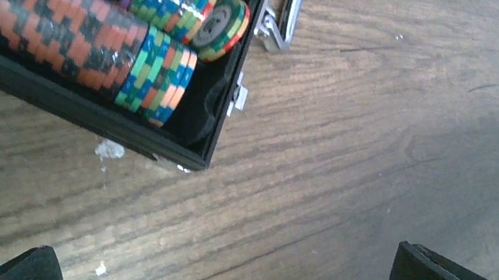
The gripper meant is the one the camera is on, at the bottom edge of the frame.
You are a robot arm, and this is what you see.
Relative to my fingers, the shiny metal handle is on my right.
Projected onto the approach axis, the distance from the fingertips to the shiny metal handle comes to 161 mm.
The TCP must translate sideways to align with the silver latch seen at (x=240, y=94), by 8 mm to the right.
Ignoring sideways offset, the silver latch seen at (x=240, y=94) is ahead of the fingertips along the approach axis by 110 mm.
